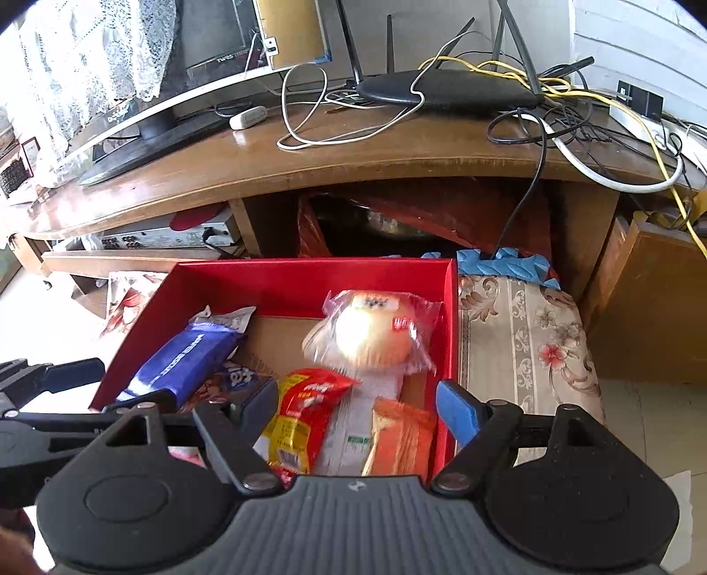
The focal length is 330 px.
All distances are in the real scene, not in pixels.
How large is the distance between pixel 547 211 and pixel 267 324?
0.39 m

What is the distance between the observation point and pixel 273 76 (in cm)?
56.5

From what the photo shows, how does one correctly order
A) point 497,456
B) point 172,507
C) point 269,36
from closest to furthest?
point 172,507
point 497,456
point 269,36

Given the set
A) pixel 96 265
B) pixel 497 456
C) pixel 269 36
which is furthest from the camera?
pixel 96 265

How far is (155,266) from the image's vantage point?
1.245ft

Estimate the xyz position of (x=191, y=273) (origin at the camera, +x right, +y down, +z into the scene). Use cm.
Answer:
(-17.4, -3.6, 31.7)

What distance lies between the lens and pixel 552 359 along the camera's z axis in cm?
24.2

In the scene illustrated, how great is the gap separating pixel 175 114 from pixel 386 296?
2.408 feet

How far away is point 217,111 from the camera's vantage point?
0.50 m

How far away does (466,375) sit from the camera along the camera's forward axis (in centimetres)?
25.5

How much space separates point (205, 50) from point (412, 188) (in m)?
0.40

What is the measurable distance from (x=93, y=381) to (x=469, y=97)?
43.5 cm

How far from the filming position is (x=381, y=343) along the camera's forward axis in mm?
226

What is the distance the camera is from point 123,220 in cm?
31.9

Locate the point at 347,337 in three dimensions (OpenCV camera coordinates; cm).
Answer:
(-0.6, 2.1, 23.7)

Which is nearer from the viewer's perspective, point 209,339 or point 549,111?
point 209,339

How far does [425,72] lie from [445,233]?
23.3 centimetres

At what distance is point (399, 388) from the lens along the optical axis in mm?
241

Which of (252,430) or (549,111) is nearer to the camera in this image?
(252,430)

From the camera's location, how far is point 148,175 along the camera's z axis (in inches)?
15.44

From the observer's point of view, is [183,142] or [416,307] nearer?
[416,307]

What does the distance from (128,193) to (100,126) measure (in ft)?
1.15

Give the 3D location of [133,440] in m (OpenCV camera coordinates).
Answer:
(-0.057, 0.034, 0.065)
